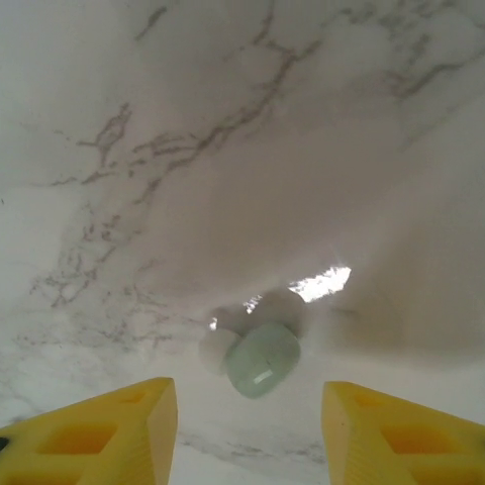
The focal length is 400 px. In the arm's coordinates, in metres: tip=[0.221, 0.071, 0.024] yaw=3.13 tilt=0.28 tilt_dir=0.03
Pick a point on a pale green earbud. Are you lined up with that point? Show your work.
Pale green earbud: pixel (263, 358)
Going straight down, the gripper lands at: (256, 377)
Gap right in the image ~ 0.001 m
Gap up in the image ~ 0.005 m
Image right, in the arm's axes = (cos(yaw), sin(yaw)) = (cos(3.13), sin(3.13)) = (-1.000, 0.012)
Image up, in the arm's axes = (-sin(yaw), cos(yaw)) = (-0.012, -1.000)
Move = gap right * image right + gap up * image up = 0.001 * (-1.000, 0.012) + 0.005 * (-0.012, -1.000) = (-0.001, -0.005) m
Target = tip + move = (0.221, 0.071) + (-0.001, -0.005) = (0.220, 0.066) m
Length of the move = sqrt((-0.001)**2 + (-0.005)**2) = 0.005 m
Lined up (within 0.02 m)? 0.005 < 0.02, so yes
